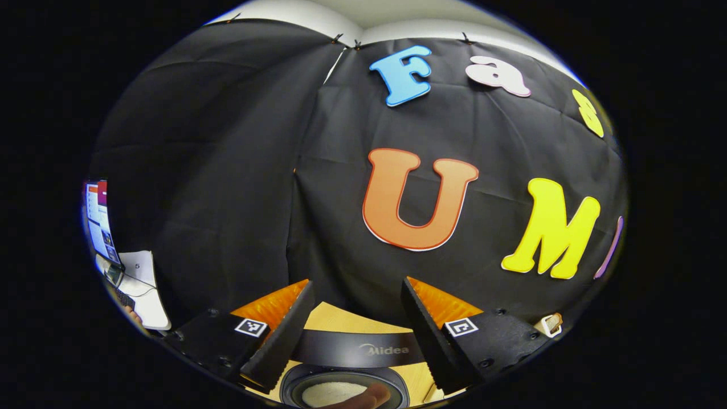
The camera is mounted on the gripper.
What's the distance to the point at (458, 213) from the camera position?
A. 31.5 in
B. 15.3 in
B.
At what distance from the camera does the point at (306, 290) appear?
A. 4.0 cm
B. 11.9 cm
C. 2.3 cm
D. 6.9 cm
B.
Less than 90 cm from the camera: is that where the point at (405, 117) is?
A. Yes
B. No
A.
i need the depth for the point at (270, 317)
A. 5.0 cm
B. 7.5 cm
B.
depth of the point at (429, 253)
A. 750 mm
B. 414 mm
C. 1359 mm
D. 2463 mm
B.
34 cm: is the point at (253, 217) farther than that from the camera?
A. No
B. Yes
B.
